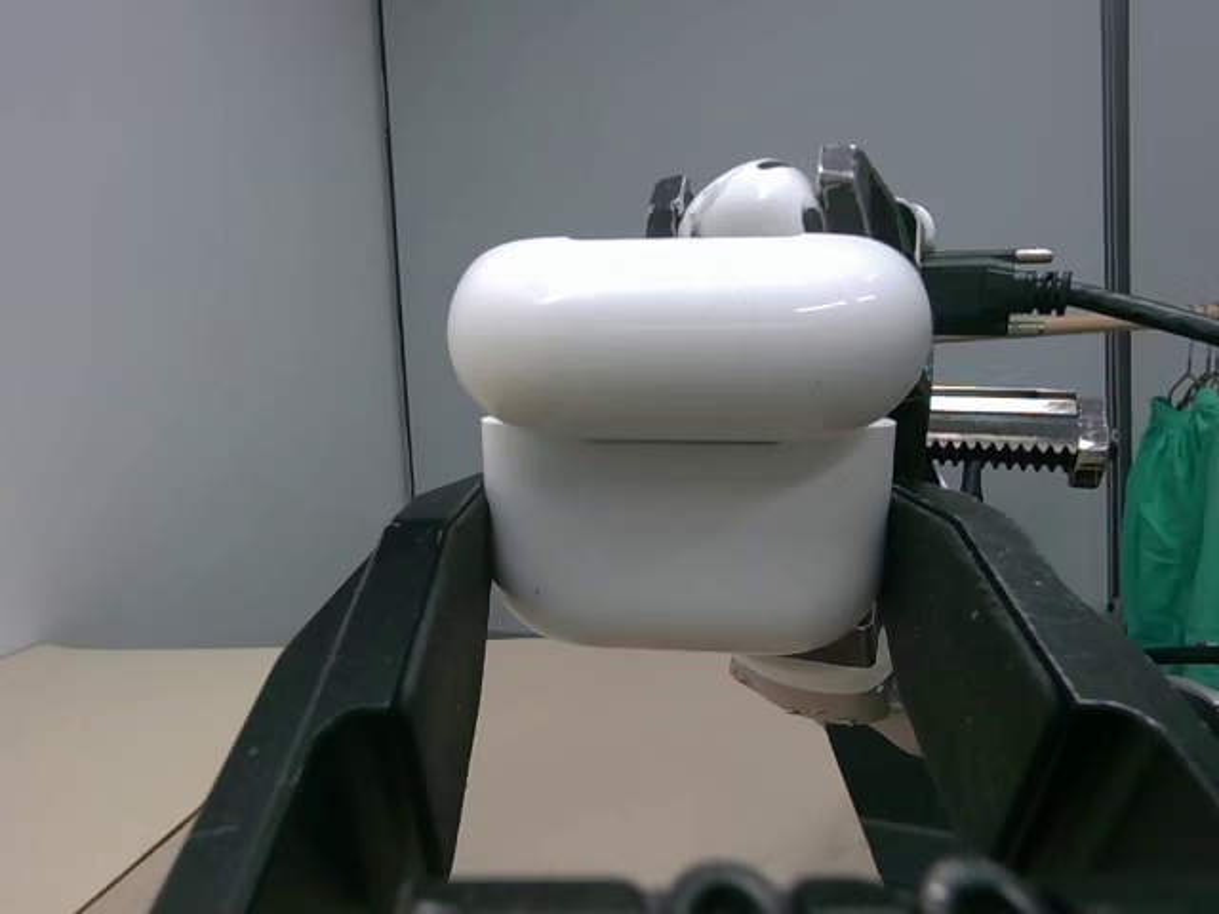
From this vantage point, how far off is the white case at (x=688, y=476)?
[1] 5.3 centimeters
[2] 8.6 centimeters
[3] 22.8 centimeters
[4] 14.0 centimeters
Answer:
[2] 8.6 centimeters
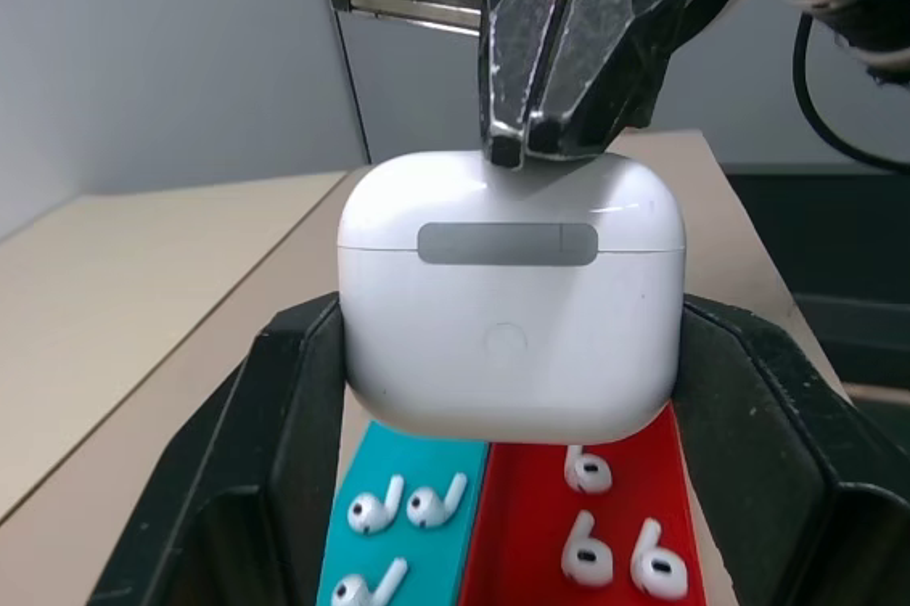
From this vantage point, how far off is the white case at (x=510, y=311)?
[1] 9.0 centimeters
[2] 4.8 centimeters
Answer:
[1] 9.0 centimeters
